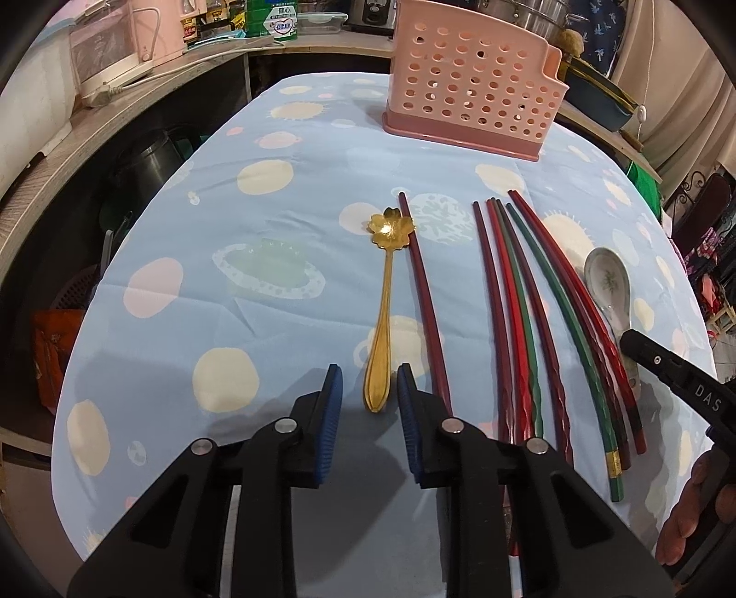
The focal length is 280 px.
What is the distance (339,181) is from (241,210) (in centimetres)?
7.5

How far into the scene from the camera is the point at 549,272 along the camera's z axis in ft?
0.557

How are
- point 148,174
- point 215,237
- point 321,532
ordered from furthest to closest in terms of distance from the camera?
point 148,174, point 215,237, point 321,532

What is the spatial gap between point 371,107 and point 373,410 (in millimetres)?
325

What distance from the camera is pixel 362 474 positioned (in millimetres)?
105

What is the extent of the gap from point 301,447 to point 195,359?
0.086 m

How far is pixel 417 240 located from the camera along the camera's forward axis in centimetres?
17.4

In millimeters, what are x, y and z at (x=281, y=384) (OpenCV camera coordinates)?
(-40, 40, 122)

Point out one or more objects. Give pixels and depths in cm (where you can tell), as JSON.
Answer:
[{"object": "pink perforated utensil holder", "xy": [474, 87], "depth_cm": 19.5}, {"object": "gold flower-bowl spoon", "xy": [381, 313], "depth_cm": 14.5}, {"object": "wooden counter", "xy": [137, 101]}]

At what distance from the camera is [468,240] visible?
0.586ft

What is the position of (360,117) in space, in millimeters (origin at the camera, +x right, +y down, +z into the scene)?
(-9, -197, 264)

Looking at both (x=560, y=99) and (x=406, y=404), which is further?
(x=560, y=99)

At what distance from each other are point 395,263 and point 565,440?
0.467ft

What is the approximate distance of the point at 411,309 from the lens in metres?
0.148

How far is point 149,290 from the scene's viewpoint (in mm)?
138

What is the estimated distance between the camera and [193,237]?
16.2 cm

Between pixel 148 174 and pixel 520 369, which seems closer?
pixel 520 369

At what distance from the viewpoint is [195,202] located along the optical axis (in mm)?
179
